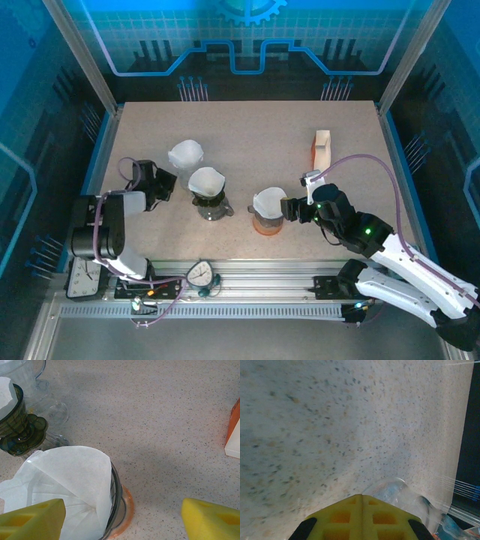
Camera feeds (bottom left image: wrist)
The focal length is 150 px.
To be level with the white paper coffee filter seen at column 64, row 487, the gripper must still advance 59 millimetres.
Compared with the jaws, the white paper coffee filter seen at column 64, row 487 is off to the left.
